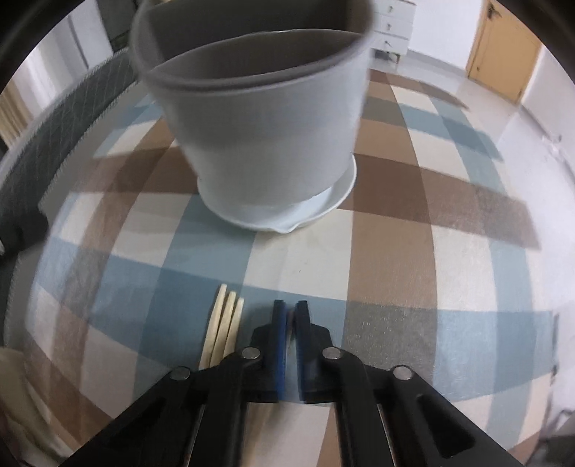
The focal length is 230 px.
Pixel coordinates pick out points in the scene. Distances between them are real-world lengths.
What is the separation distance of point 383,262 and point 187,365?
0.139 metres

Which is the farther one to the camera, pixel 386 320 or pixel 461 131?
pixel 461 131

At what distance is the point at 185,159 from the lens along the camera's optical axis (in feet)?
0.652

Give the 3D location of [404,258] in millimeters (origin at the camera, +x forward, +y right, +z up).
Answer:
(139, 78, -16)

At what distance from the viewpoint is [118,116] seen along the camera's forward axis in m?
0.296

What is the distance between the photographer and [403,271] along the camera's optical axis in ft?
0.440

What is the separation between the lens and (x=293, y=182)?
11.0cm

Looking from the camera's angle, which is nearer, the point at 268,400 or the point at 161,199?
the point at 268,400

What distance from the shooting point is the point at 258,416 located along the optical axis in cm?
9.7

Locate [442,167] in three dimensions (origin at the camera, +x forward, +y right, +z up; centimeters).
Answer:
(18.0, 15.2, 6.8)

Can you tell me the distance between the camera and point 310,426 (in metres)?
0.092

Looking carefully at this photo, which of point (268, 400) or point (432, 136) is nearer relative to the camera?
point (268, 400)

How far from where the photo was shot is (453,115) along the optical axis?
23.7cm

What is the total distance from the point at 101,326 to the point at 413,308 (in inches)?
8.89

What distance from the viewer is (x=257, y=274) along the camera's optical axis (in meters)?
0.139

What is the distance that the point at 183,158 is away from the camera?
200 mm

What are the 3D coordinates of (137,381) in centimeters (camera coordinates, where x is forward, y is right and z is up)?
(10.4, -10.2, -9.7)

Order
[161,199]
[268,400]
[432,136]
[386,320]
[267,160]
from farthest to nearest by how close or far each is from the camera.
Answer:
[432,136] → [161,199] → [386,320] → [267,160] → [268,400]

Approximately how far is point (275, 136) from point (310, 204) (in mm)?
66

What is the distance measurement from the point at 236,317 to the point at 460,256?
164 millimetres

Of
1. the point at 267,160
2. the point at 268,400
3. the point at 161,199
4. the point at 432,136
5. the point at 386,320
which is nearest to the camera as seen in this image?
the point at 268,400

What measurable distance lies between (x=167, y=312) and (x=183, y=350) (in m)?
0.028

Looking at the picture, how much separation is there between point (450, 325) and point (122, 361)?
22.8 cm
